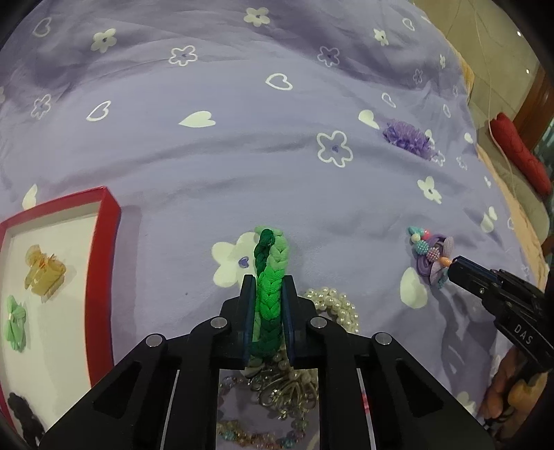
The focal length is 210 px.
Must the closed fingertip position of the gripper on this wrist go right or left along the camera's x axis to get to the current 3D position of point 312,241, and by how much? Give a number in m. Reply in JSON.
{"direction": "right", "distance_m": 0.034}

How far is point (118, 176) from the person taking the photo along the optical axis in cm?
15.8

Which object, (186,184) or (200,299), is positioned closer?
(200,299)

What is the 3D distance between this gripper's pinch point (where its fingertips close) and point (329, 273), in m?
0.048

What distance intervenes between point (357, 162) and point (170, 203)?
0.602 feet

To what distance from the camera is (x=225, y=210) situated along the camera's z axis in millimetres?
158

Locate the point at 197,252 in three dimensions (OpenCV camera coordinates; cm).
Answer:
(-4.8, 1.7, 14.2)

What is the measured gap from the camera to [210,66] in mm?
231

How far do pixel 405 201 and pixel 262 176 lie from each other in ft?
0.505

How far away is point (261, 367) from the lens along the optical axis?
3.98 inches

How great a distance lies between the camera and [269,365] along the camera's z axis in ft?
0.334

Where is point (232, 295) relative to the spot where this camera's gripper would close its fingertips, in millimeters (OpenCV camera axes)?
(-22, 9, 2)

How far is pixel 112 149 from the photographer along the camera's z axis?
16.5cm

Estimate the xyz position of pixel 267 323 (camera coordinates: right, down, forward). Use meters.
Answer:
(0.000, 0.050, 0.103)

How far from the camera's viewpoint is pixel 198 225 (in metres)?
0.151

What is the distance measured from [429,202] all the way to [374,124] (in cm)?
14.5

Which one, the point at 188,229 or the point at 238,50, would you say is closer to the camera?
the point at 188,229

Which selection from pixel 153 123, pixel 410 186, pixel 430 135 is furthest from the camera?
pixel 430 135

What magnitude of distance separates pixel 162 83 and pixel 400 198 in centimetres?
31.6

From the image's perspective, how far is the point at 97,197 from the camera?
5.24 inches

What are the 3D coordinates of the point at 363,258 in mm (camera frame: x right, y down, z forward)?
(77, 24, 157)

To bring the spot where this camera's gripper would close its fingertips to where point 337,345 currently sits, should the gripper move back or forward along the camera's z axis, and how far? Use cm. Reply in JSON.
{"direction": "back", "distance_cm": 6.6}

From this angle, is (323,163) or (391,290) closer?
(391,290)

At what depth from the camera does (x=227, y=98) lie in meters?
0.215

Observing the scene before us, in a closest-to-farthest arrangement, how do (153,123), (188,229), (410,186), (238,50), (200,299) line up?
(200,299) → (188,229) → (153,123) → (410,186) → (238,50)

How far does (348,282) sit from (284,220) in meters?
0.067

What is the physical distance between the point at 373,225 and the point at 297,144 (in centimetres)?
10.4
